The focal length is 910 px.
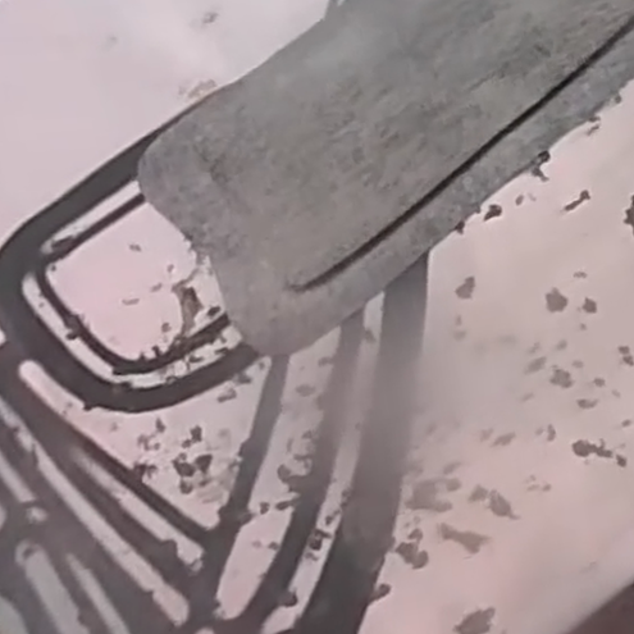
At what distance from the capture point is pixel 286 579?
321 millimetres

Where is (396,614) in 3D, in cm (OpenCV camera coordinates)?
(2.7, 9.5, 31.2)

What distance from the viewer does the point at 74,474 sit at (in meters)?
0.340

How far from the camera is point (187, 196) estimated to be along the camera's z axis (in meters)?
0.343

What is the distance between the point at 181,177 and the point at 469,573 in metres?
0.172

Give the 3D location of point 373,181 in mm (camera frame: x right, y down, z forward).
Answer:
(21, -49, 330)

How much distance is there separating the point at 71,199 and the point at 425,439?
0.513 ft

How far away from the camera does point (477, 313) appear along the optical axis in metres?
0.322

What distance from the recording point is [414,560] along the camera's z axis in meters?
0.314

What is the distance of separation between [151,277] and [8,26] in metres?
0.120

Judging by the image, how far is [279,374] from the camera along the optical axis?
0.333 meters

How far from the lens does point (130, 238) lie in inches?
13.64

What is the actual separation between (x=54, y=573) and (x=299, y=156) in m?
0.161

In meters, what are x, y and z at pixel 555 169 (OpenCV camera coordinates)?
(0.088, -0.054, 0.324)

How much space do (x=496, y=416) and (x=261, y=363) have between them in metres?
0.084

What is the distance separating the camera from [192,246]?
1.126 feet

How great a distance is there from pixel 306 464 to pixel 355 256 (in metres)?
0.073

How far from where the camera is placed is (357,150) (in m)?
0.332
